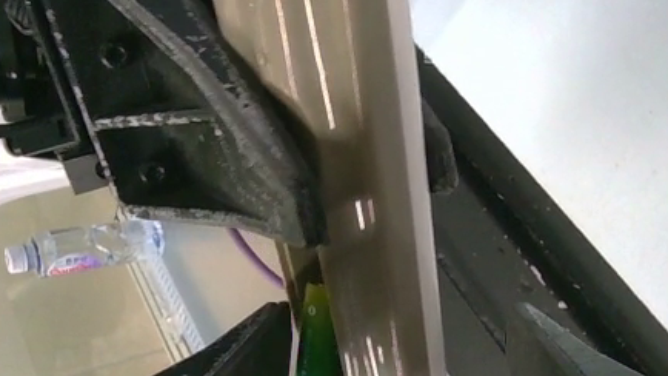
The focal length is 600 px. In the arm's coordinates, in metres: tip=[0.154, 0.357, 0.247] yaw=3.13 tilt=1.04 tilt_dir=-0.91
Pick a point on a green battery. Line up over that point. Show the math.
Green battery: pixel (319, 364)
Going straight down, the gripper lands at: (397, 312)
Gap right in the picture ≈ -0.004 m
Gap up in the picture ≈ -0.010 m
Picture right, in the arm's axes = (cos(yaw), sin(yaw)) = (cos(3.13), sin(3.13)) = (-1.000, 0.012)
Picture up, in the arm's axes = (-sin(yaw), cos(yaw)) = (-0.012, -1.000)
Move = gap right × picture right + gap up × picture up = -0.004 × (-1.000, 0.012) + (-0.010) × (-0.012, -1.000) = (0.004, 0.010) m
Target = tip + move = (0.154, 0.357) + (0.004, 0.010) = (0.158, 0.367) m
Length of the move = √(0.004² + 0.010²) = 0.011 m
Already lined up (within 0.02 m)? 0.011 < 0.02, so yes
